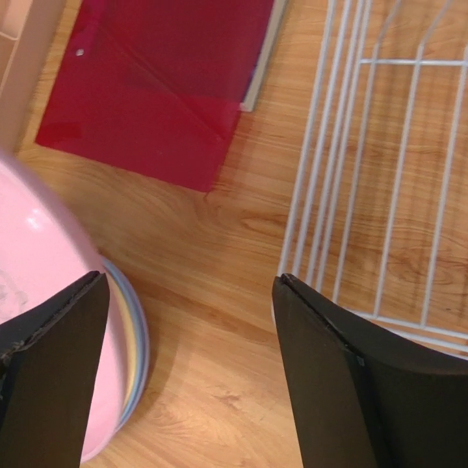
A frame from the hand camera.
from the fingertips, is the rack seen at (450, 218) under 14 cm away
True or false?
=> false
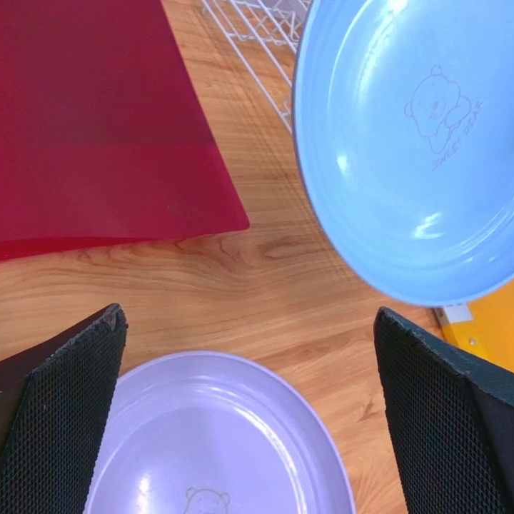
from the fingertips, is the blue plate seen at (435, 79) under 10 cm away
True or false?
=> false
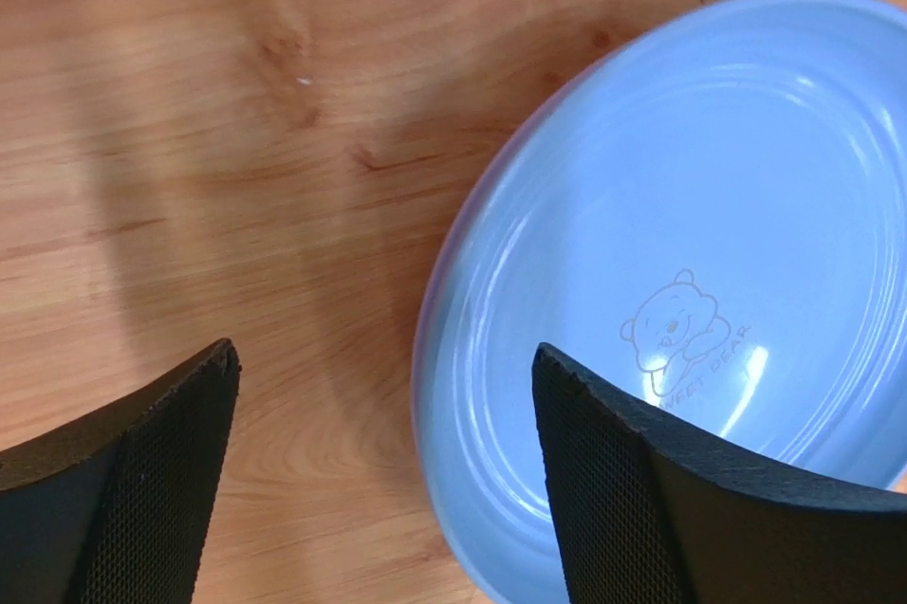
from the fingertips, is the blue plate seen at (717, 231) under 6 cm away
True or false?
=> false
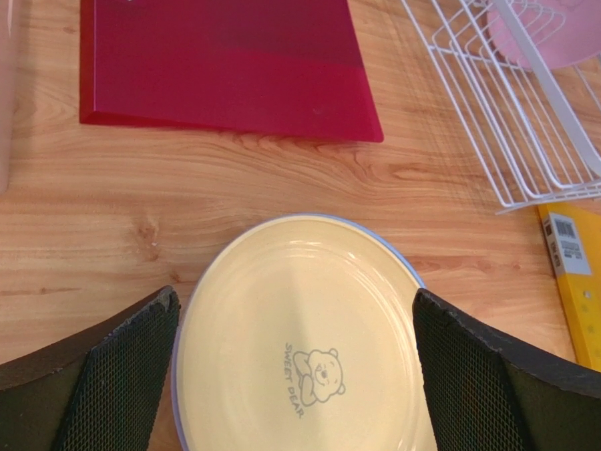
from the fingertips, is the cream-yellow plate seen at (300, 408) under 34 cm away
True or false?
=> true
